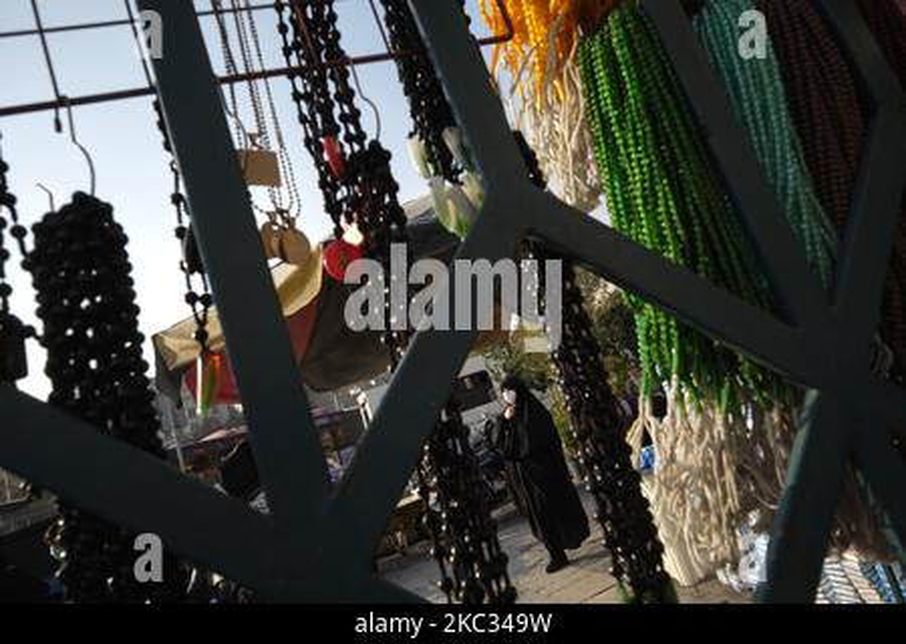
Query: Let me know the depth of the green metal bar seen at (808, 502).
Result: Roughly 59.1 cm
Query: Looking at this photo, what's the depth of the diagonal metal bar seen at (413, 401)?
Result: Roughly 50.5 cm
Query: Which is nearer to us in this shot, the surface at (554, 266) or the beaded necklace seen at (95, 383)?
Result: The beaded necklace seen at (95, 383)
Query: I'd like to know the distance between the black prayer bead strand seen at (600, 439) and the beaded necklace seen at (95, 383).
Result: Roughly 38.1 cm
Query: Of the two, the surface at (792, 113) and the surface at (464, 518), which is closest to the camera?
Result: The surface at (464, 518)
Query: If I drew a straight line from the diagonal metal bar seen at (413, 401) to the green metal bar seen at (808, 502), how long would it be?
Result: Roughly 31.2 cm
Query: Find the depth of the black prayer bead strand seen at (600, 439).
Result: Roughly 65.2 cm
Query: What depth does the camera see the surface at (701, 164) at?
Result: Roughly 70.9 cm
